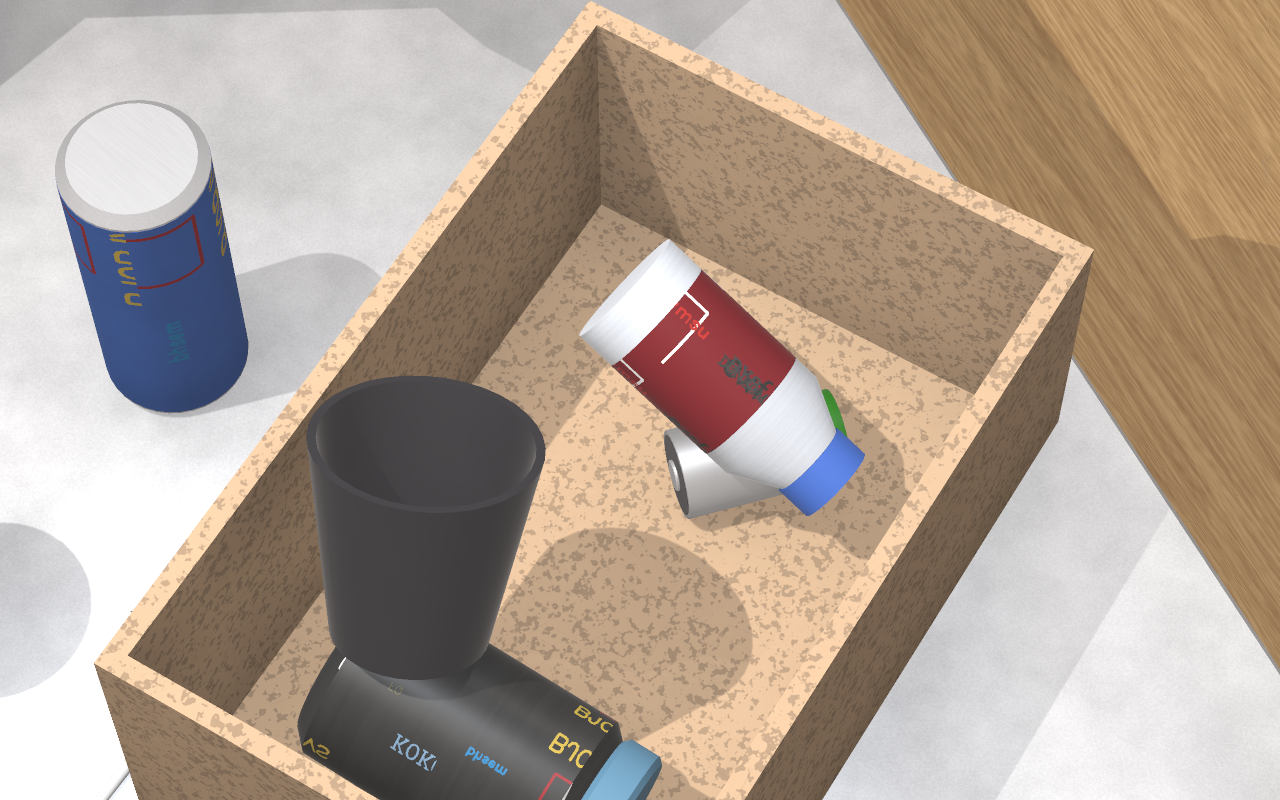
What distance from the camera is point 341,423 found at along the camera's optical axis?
44.61 inches

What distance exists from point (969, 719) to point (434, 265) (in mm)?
246

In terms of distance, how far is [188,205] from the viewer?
1.181 meters

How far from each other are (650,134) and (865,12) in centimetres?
101.1

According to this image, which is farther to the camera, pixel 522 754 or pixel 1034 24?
pixel 1034 24

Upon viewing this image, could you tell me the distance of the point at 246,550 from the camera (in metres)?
1.163

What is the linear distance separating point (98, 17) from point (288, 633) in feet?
0.935

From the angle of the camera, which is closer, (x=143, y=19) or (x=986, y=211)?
(x=986, y=211)

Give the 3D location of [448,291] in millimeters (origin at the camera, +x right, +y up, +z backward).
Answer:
(-67, 38, -1222)

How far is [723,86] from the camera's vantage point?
1.217 metres

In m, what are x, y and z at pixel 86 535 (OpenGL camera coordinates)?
(-0.200, -0.049, -1.266)

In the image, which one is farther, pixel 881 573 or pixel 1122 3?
pixel 1122 3

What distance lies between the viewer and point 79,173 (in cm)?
118.3

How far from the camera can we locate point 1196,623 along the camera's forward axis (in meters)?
1.248

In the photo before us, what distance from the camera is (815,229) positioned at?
125.8 cm

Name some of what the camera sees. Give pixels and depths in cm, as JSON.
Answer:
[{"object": "bottle", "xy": [722, 379], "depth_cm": 119.8}, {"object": "can", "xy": [153, 254], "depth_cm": 119.1}]

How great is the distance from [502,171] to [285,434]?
13.0 cm

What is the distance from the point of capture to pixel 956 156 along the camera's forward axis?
2.204m
